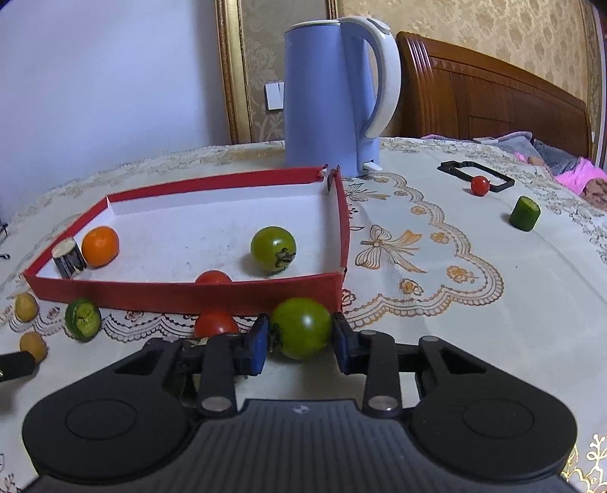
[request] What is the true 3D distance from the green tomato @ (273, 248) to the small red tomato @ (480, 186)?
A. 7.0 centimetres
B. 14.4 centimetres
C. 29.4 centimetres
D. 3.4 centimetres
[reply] C.
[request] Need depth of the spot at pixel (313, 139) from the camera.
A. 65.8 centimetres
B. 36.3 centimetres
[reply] B.
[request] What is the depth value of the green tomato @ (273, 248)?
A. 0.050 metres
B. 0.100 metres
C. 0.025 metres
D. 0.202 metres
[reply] D.
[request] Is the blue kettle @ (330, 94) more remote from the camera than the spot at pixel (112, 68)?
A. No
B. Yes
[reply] A.
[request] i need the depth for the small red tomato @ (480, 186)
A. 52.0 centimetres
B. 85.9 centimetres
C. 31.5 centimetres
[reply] C.
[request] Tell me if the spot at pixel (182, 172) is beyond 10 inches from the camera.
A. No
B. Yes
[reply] B.
